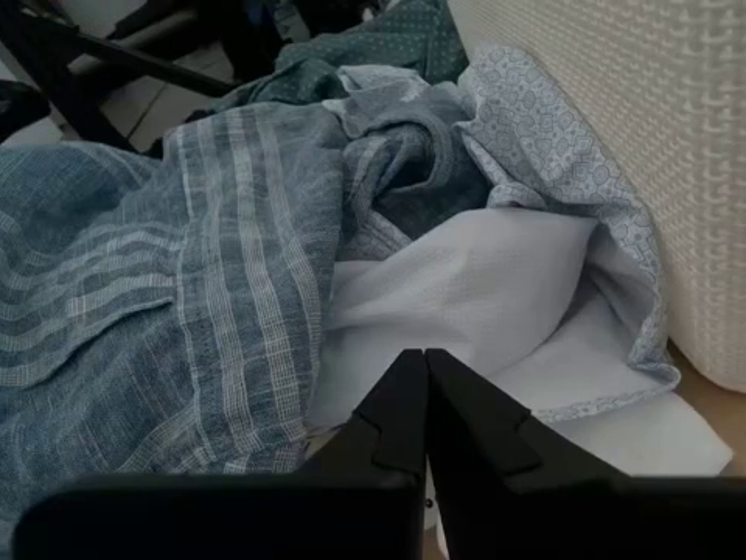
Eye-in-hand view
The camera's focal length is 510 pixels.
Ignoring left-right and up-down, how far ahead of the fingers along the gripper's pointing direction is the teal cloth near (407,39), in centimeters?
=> About 40.8 cm.
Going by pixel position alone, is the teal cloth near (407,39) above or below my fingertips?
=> Above.
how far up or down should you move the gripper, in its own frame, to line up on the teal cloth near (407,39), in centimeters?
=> Up by 10.0 cm.
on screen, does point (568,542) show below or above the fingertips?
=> Below.
